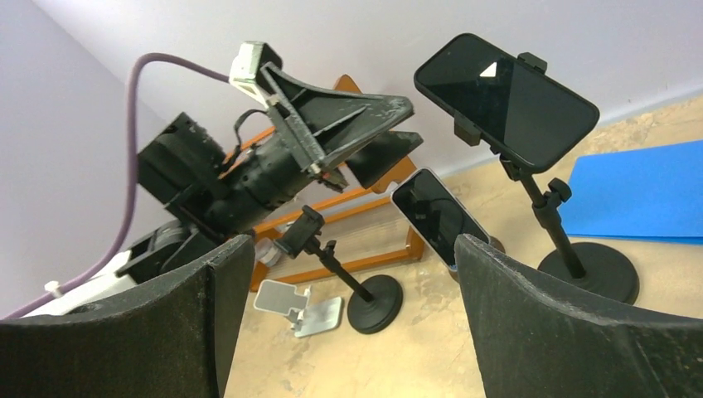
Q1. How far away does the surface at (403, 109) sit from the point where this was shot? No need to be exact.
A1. About 27 cm.

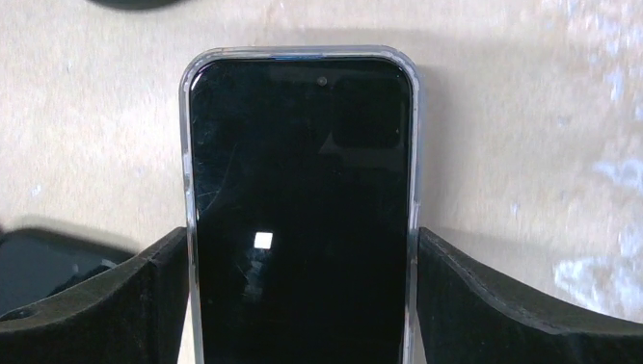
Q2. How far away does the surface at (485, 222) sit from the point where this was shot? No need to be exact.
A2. About 15 cm.

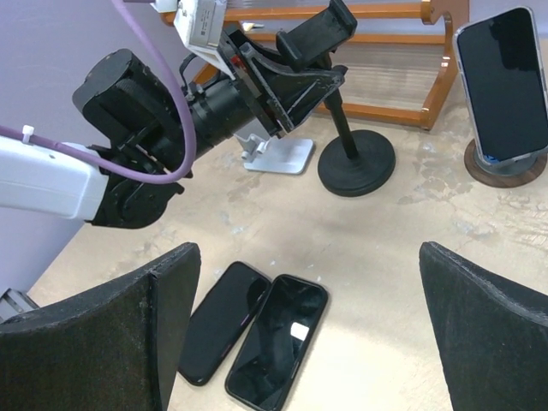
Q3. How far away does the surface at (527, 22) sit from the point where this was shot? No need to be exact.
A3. About 33 cm.

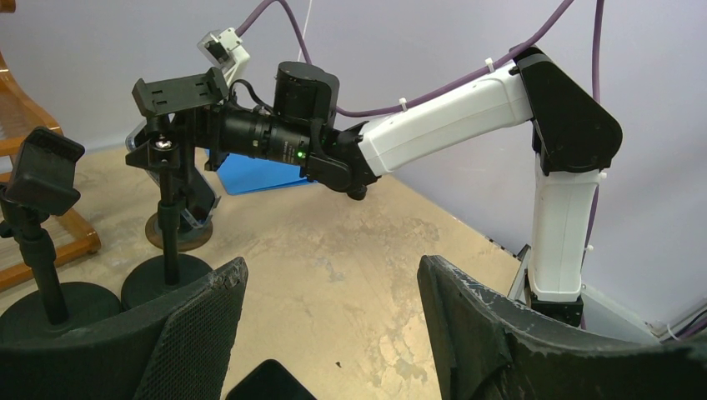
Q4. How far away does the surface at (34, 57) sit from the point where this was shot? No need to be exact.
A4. About 49 cm.

